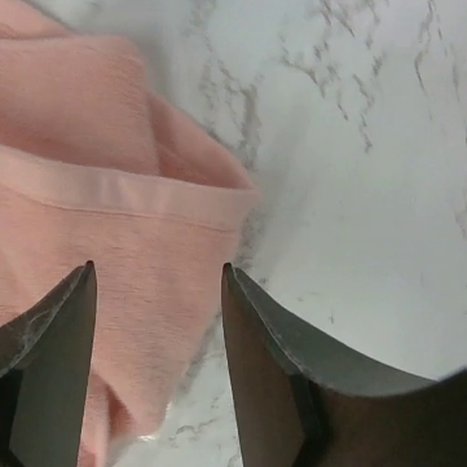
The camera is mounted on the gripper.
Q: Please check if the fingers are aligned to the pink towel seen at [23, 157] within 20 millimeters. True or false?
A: False
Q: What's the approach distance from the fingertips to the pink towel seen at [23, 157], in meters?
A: 0.047
